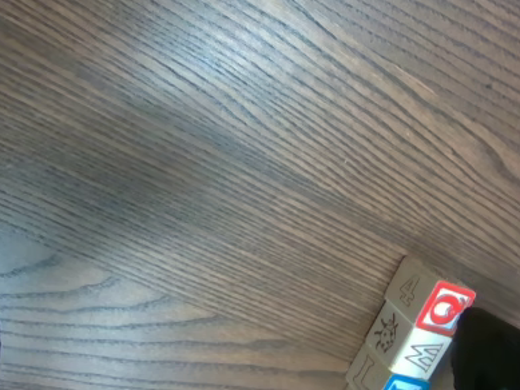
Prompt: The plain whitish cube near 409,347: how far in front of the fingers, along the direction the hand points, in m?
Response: 0.105m

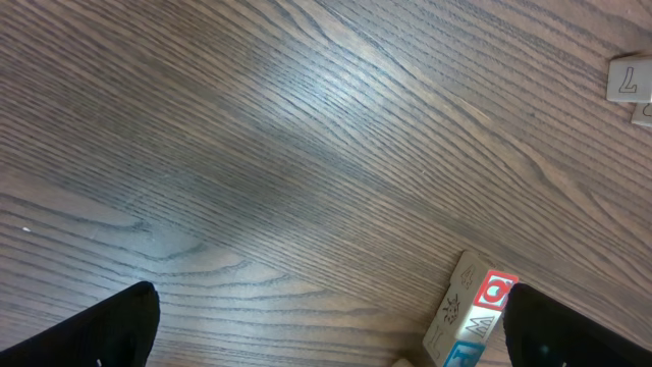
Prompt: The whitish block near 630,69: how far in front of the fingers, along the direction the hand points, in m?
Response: 0.170m

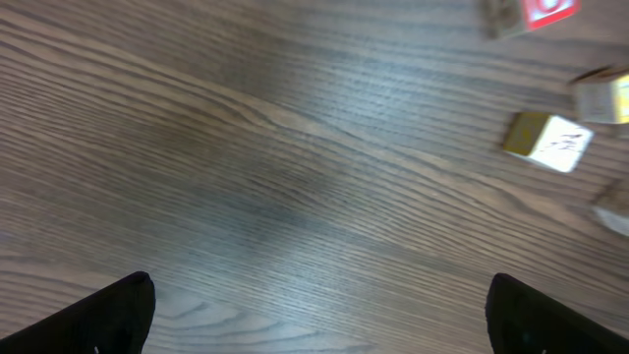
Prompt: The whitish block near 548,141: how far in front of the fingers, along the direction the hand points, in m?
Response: 0.120m

